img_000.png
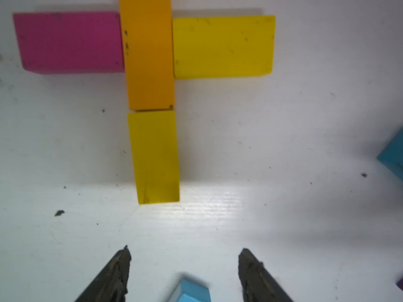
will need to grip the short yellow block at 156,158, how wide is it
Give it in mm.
30
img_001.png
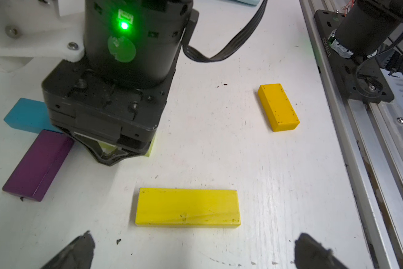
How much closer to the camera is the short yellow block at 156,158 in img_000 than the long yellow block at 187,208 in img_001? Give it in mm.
60
